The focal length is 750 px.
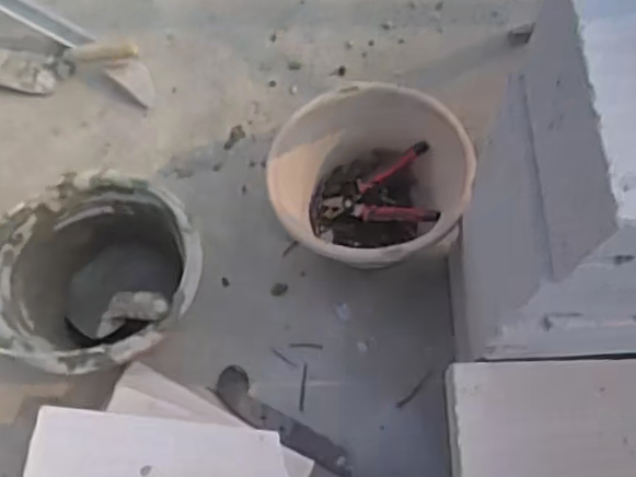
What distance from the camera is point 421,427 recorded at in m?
1.169

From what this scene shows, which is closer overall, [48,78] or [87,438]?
[87,438]

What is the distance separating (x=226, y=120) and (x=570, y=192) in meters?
0.908

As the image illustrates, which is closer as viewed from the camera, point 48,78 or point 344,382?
point 344,382

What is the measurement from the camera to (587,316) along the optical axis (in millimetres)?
720

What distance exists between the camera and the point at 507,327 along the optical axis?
0.757 meters

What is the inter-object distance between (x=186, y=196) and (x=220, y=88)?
8.62 inches

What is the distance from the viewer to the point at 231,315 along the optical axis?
49.00 inches

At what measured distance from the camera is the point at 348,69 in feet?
4.558

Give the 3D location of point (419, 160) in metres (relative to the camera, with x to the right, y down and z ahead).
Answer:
(0.171, -0.132, 1.270)

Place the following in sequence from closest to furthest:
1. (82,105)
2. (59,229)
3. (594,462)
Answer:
(594,462) → (59,229) → (82,105)

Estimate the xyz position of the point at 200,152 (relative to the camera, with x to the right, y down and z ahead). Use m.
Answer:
(-0.209, -0.153, 1.338)

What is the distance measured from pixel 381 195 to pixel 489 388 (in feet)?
1.509

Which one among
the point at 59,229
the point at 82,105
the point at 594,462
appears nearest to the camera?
the point at 594,462

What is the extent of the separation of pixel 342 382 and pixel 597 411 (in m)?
0.408

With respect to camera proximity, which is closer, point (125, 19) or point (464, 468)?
point (464, 468)

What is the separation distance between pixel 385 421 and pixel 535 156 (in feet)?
2.212

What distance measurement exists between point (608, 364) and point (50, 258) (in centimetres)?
81.3

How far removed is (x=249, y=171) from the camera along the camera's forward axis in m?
1.328

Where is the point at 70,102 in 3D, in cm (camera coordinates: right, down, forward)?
(-45.4, -25.0, 137.6)

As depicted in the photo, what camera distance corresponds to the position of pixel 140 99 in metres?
1.370

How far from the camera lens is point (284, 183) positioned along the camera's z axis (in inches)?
43.86

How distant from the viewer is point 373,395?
1.199 metres
